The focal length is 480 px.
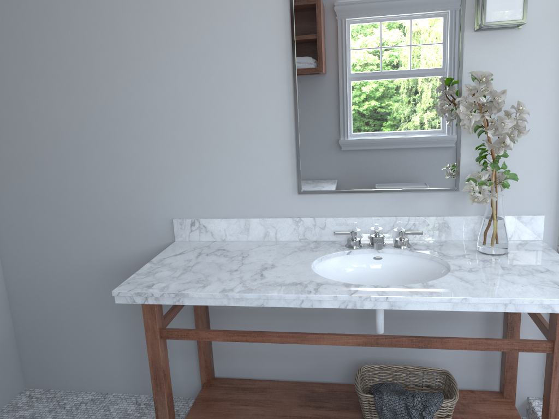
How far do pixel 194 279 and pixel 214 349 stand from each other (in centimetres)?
79

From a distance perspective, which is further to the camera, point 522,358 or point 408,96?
point 522,358

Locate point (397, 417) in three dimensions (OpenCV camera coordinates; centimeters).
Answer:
(45, 79, 185)

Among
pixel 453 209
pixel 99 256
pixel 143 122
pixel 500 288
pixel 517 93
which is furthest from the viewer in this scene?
pixel 99 256

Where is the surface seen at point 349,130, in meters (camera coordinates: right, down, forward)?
(0.30, -0.34, 2.09)

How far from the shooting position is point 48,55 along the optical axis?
7.42ft

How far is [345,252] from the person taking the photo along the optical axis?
2.07m

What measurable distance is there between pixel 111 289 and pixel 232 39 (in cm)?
139

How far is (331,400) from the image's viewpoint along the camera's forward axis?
87.4 inches

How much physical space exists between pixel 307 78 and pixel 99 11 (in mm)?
993

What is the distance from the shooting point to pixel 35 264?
2541 mm

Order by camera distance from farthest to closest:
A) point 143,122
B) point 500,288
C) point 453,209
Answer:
point 143,122 > point 453,209 > point 500,288

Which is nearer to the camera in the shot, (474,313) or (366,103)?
(366,103)

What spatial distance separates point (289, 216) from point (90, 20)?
4.15 feet

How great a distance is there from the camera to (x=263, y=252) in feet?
6.92

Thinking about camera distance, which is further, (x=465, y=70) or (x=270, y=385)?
(x=270, y=385)

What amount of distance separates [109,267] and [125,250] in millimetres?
135

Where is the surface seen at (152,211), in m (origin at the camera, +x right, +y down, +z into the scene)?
(-0.62, 0.01, 2.36)

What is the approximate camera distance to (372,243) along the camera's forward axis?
211cm

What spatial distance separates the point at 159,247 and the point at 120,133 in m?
0.58

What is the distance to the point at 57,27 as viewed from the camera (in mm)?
2224

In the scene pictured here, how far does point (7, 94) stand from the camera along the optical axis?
7.68 feet

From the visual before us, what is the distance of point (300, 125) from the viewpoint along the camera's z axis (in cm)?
211
